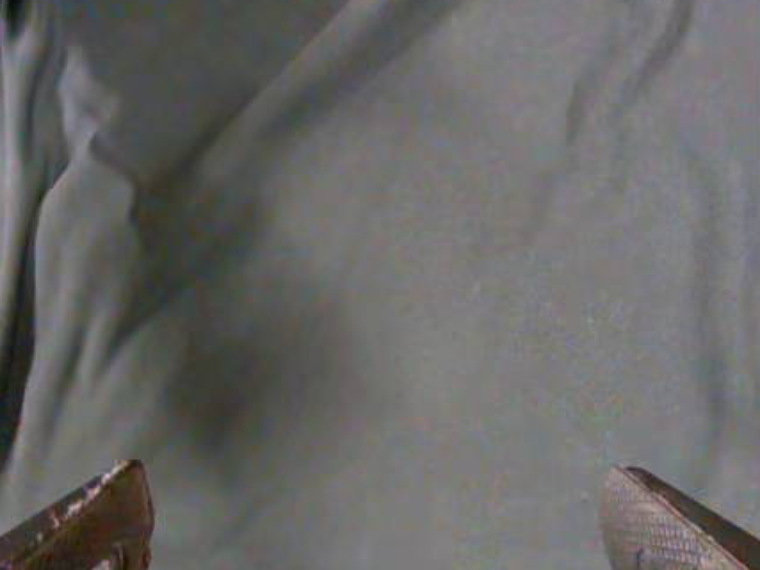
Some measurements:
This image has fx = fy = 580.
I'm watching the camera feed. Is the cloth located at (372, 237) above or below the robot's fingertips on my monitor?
Above.
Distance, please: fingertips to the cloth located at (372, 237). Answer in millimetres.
Approximately 166 mm.
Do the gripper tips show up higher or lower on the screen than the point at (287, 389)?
Lower.
